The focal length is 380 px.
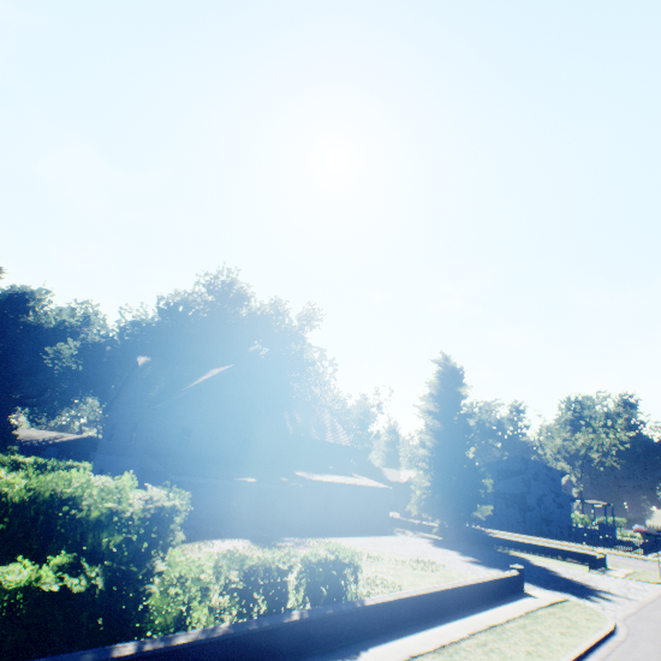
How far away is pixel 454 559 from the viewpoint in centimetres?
2141

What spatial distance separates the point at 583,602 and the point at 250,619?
14.8 metres

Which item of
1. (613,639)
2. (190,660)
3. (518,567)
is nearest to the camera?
(190,660)

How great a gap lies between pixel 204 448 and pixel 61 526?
20.2 meters

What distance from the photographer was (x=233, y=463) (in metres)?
28.6

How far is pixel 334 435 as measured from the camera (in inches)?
1494

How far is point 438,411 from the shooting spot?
114 ft

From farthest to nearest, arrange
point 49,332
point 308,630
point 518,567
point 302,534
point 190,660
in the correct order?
point 49,332
point 302,534
point 518,567
point 308,630
point 190,660

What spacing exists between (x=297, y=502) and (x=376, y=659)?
20502 mm

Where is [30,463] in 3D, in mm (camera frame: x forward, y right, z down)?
(40379, -32204, 14525)

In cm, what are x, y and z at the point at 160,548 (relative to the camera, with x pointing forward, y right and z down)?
(812, -372, 483)

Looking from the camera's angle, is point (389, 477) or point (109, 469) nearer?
point (109, 469)

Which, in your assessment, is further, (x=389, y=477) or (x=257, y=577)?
(x=389, y=477)

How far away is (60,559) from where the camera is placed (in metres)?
6.32

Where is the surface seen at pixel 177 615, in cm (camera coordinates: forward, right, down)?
(679, -284, 533)

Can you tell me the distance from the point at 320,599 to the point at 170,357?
36.3 metres

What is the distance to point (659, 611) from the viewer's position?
14782 millimetres

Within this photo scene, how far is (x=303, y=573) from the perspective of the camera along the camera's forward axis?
977 centimetres

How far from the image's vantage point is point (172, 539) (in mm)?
7993

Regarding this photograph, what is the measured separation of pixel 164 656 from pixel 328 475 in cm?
2656

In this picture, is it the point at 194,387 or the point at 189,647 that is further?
the point at 194,387

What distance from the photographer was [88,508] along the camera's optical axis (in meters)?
7.70

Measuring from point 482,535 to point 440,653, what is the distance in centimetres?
2553
